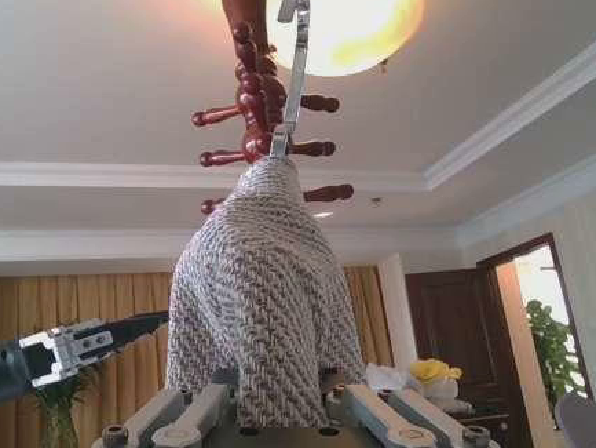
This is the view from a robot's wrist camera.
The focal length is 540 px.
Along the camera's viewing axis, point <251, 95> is 90 centimetres out.
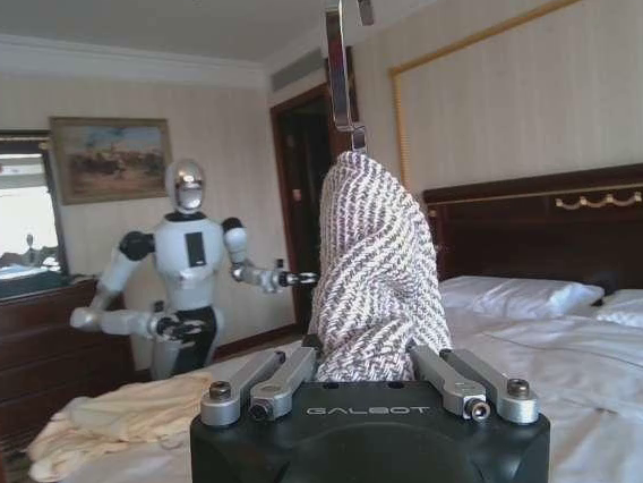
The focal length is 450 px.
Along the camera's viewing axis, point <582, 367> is 119 centimetres out.
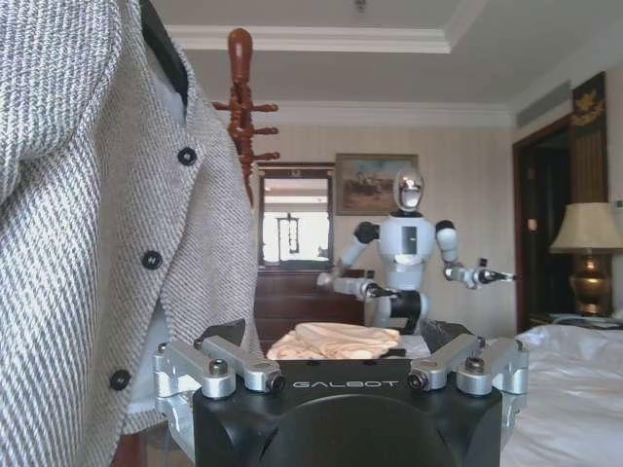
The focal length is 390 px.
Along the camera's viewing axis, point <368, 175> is 377 centimetres out.
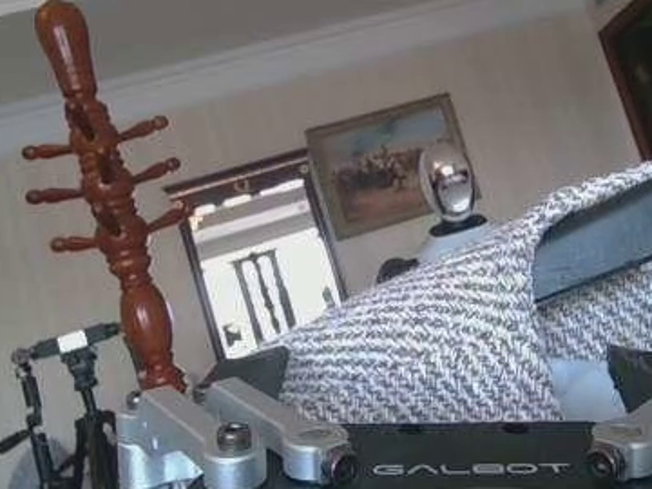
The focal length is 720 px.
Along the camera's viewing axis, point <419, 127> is 382 centimetres out.
